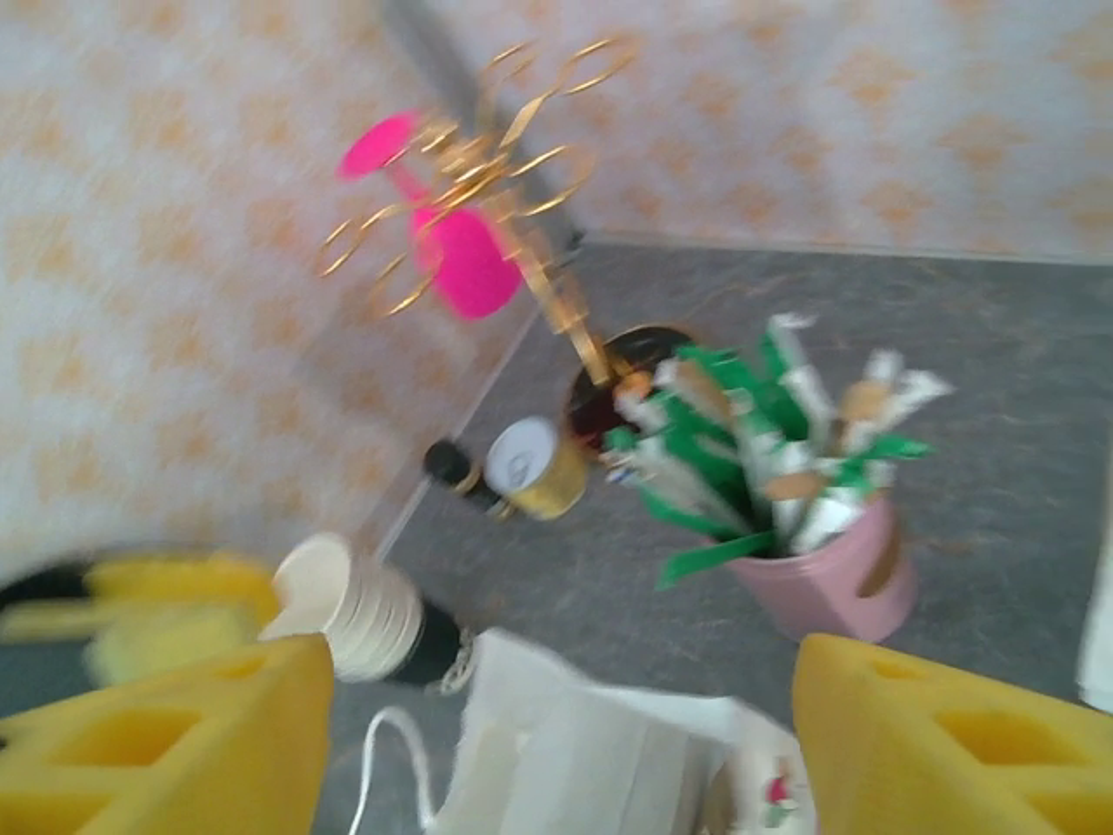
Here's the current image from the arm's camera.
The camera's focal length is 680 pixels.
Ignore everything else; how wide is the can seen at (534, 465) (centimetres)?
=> About 9.3 centimetres.
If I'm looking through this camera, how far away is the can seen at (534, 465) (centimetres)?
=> Somewhere near 60.9 centimetres.
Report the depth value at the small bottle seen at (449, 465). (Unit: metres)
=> 0.605 metres from the camera.
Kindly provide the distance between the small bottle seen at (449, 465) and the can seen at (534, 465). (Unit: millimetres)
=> About 76 millimetres, straight-line.
